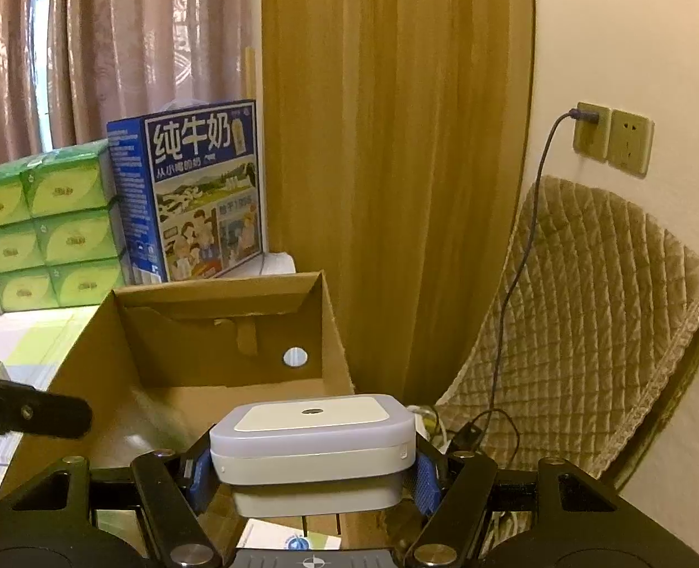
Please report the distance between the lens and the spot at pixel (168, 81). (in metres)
1.214 m.
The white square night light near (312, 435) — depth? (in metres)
0.099 m.
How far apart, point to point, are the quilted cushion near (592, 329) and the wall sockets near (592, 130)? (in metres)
0.318 m.
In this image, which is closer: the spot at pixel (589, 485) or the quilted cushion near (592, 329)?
The spot at pixel (589, 485).
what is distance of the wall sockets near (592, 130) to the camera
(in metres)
0.560 m.
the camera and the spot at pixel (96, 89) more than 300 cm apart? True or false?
False.
